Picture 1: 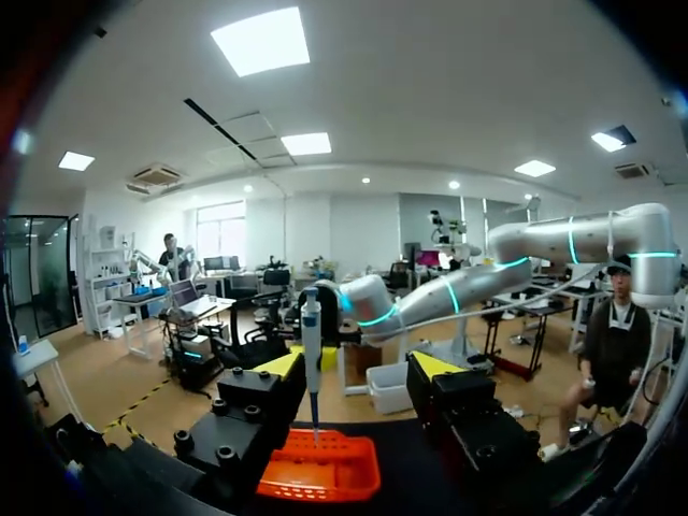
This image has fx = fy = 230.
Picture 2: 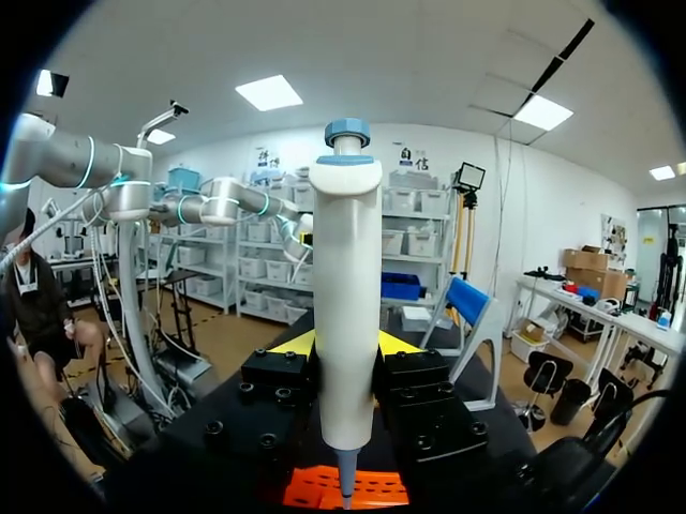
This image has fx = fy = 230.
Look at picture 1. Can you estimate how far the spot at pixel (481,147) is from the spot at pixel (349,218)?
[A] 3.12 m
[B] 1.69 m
[A] 3.12 m
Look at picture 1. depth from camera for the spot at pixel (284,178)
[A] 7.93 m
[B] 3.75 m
[B] 3.75 m
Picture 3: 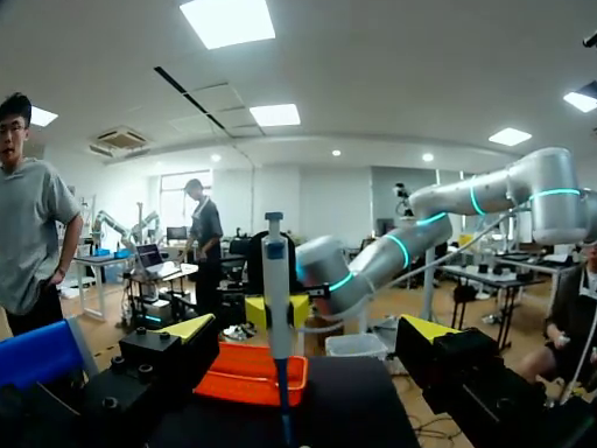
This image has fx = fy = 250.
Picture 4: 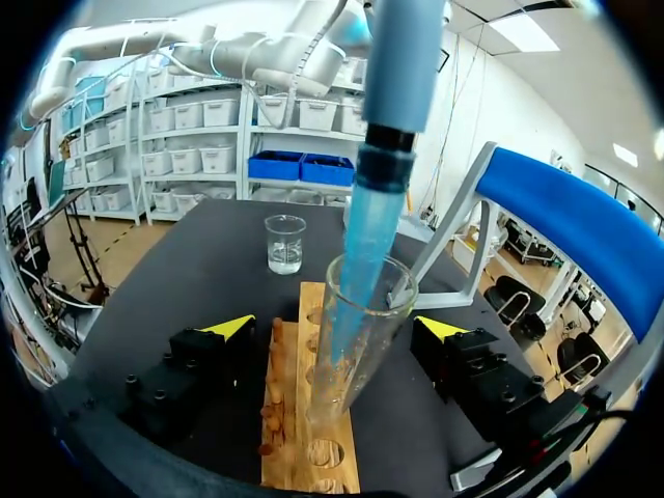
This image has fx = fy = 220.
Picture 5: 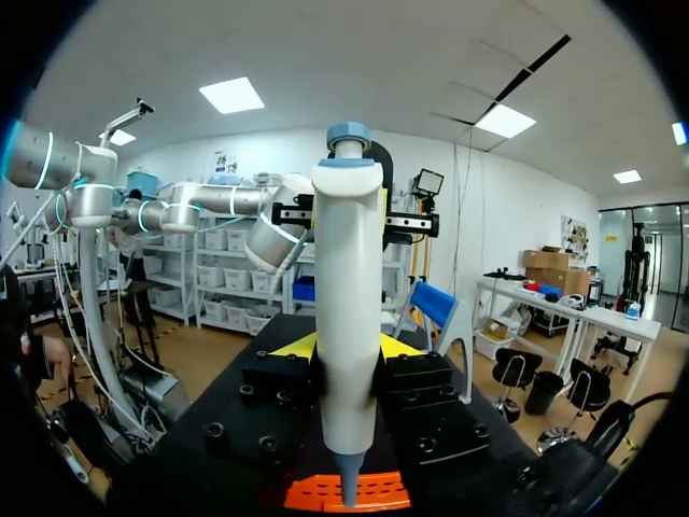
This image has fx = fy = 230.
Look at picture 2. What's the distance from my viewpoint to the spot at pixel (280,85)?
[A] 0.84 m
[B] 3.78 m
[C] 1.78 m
[C] 1.78 m
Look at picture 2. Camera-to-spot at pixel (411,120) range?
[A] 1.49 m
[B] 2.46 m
[B] 2.46 m
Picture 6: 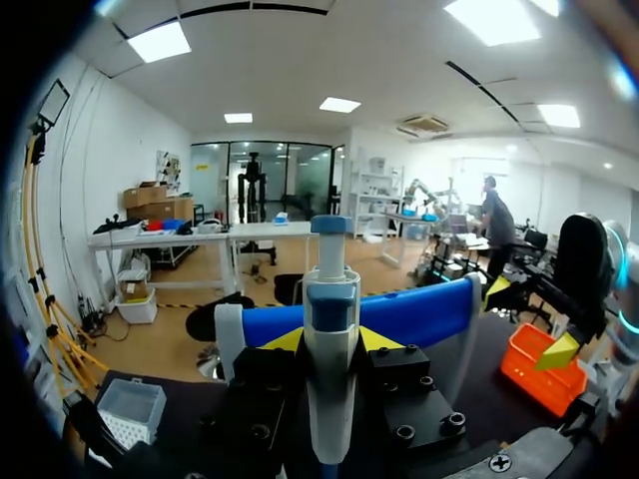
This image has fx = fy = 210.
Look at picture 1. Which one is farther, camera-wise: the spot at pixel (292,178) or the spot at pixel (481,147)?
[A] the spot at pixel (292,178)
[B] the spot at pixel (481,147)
[A] the spot at pixel (292,178)
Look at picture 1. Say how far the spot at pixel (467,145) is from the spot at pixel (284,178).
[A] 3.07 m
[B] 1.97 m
[A] 3.07 m
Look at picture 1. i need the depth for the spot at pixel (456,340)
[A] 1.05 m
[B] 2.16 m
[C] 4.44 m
[B] 2.16 m
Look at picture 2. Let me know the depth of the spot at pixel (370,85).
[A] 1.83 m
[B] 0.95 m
[A] 1.83 m
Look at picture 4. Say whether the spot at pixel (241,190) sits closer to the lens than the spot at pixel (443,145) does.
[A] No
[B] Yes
[B] Yes
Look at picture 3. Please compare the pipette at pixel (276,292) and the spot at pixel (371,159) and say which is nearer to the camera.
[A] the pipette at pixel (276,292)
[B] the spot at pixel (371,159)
[A] the pipette at pixel (276,292)
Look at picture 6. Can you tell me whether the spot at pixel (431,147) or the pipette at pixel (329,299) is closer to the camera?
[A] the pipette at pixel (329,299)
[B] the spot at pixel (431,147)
[A] the pipette at pixel (329,299)
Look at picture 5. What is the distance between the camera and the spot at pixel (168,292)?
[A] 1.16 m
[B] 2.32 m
[B] 2.32 m
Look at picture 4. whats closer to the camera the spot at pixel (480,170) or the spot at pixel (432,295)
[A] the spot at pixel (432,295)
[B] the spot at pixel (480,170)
[B] the spot at pixel (480,170)
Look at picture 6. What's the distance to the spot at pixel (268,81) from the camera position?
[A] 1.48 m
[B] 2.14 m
[B] 2.14 m
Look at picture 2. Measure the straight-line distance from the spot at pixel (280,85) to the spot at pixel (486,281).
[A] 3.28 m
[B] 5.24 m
[A] 3.28 m
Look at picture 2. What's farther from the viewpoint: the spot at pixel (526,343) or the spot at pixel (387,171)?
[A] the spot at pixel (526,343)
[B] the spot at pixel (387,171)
[B] the spot at pixel (387,171)
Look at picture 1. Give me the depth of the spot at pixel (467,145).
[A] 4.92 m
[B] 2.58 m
[B] 2.58 m
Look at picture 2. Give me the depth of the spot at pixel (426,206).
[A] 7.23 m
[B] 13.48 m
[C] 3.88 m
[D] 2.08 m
[D] 2.08 m
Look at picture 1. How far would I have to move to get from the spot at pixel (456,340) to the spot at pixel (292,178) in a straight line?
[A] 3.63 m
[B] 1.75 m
[A] 3.63 m
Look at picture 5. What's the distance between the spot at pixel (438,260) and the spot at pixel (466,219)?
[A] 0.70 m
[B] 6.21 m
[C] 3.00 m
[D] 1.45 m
[A] 0.70 m
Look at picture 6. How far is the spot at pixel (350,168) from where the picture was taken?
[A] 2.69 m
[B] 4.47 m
[B] 4.47 m
